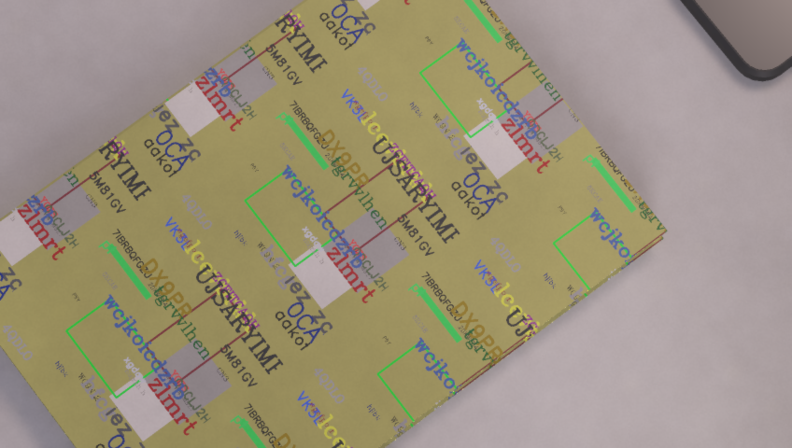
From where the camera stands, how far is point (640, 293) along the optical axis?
0.994 metres

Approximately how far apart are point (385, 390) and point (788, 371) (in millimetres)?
130

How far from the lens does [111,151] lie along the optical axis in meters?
0.987

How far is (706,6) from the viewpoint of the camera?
1.006 metres

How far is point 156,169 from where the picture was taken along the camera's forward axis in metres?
0.986

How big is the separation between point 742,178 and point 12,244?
0.771ft

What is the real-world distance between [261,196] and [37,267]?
2.92 inches

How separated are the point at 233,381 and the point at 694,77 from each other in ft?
0.593

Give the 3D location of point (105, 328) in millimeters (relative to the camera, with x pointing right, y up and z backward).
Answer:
(-91, -33, -975)

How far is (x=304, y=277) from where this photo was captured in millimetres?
980

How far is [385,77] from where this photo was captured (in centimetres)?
99.4

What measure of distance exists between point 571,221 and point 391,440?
0.090 meters

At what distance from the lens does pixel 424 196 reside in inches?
38.83

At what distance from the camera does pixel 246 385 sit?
38.28 inches

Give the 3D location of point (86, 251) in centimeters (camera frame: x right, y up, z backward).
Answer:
(-9.8, -0.9, -98.0)

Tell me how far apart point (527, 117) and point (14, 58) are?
0.549ft

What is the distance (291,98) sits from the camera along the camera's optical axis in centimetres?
99.2

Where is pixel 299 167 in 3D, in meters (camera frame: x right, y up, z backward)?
(-0.031, 0.018, -0.988)
